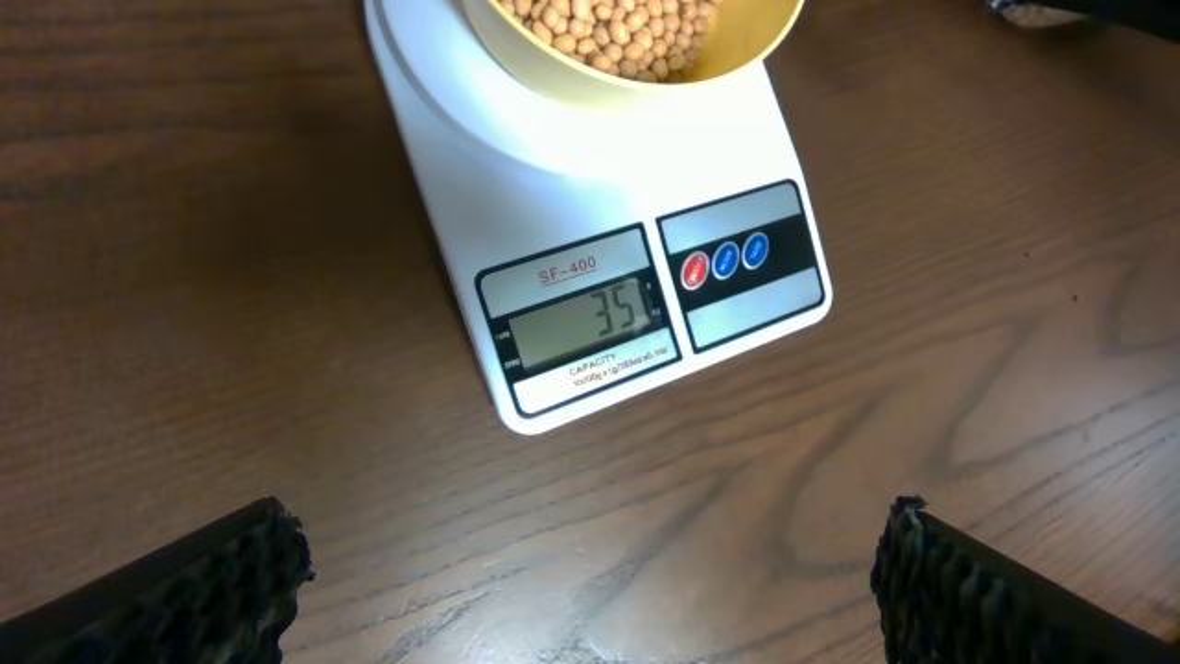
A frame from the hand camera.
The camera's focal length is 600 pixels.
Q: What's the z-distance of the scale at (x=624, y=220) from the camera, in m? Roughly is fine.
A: 0.23 metres
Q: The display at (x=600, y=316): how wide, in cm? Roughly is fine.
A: 2 centimetres
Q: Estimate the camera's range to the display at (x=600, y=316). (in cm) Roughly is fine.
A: 22 centimetres
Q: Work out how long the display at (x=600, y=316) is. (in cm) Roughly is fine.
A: 5 centimetres
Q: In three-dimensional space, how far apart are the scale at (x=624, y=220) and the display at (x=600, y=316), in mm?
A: 37 millimetres
